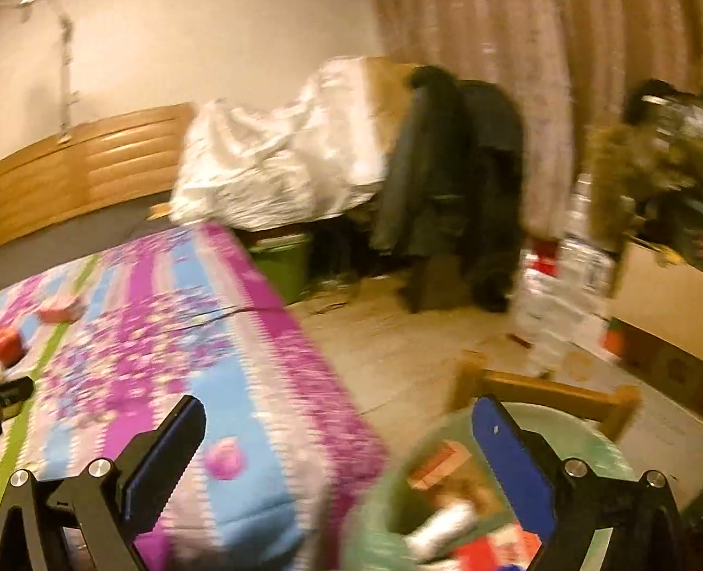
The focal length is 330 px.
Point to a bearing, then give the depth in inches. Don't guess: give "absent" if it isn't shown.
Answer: absent
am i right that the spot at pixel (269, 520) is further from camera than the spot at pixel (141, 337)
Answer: no
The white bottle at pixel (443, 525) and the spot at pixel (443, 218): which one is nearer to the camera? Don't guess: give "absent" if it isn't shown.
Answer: the white bottle at pixel (443, 525)
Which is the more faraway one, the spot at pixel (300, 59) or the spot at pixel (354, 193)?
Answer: the spot at pixel (300, 59)
